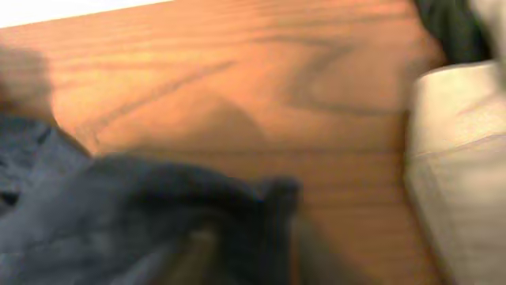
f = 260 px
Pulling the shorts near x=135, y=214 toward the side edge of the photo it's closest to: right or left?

Left.

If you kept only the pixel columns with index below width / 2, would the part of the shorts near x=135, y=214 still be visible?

Yes.

